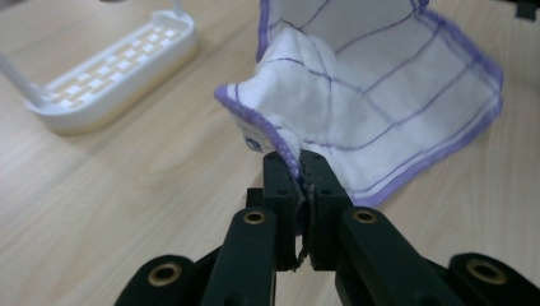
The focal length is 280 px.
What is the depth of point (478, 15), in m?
0.34
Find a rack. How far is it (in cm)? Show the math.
Location: (108, 77)
Endpoints: (27, 98), (198, 46)
Size in pixels = √((198 − 27)² + (98 − 46)²) = 179 px
Real size ≈ 14.8 cm
Distance from the camera = focal length × real size / size in pixels = 280 × 14.8 / 179 = 23.2 cm
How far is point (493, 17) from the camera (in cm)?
33.3
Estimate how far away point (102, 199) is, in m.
0.19
